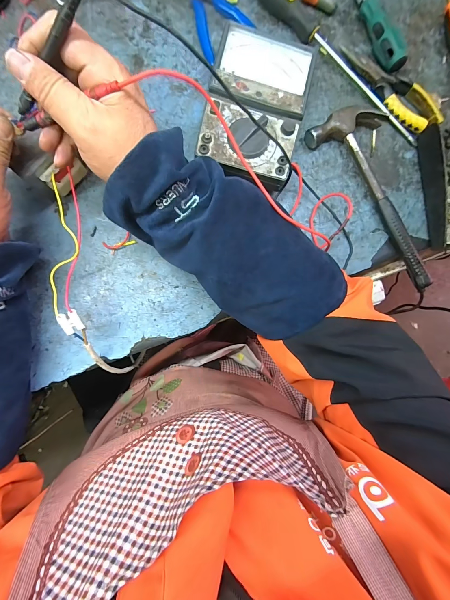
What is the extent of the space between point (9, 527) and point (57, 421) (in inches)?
39.80

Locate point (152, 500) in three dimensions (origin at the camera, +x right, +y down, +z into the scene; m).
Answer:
(-0.051, 0.142, 0.191)

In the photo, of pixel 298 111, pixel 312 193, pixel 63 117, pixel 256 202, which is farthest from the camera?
pixel 312 193

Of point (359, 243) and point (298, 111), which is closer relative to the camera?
point (298, 111)

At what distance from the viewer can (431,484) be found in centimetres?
17.3

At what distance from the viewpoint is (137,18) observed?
0.344 meters

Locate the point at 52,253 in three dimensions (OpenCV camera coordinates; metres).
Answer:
(-0.201, -0.055, 0.315)

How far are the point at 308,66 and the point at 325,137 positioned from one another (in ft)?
0.255

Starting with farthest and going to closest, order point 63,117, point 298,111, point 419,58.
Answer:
point 419,58 > point 298,111 > point 63,117

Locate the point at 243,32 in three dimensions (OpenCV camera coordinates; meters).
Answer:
(0.021, -0.308, 0.310)

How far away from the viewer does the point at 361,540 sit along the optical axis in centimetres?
16.1

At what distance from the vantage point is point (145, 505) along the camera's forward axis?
188 millimetres

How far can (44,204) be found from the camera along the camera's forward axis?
12.38 inches

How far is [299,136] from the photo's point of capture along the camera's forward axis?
35.4cm

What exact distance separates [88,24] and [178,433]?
1.589 ft

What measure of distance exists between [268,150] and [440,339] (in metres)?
1.360

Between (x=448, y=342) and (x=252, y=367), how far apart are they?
119.9 cm

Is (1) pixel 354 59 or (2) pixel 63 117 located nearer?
(2) pixel 63 117

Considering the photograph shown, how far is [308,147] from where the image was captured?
35.4cm

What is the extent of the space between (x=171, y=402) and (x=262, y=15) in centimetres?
52.8

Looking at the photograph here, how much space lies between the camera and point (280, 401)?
1.358 feet

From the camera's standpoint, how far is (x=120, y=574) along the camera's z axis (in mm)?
156

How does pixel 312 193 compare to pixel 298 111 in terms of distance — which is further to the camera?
pixel 312 193
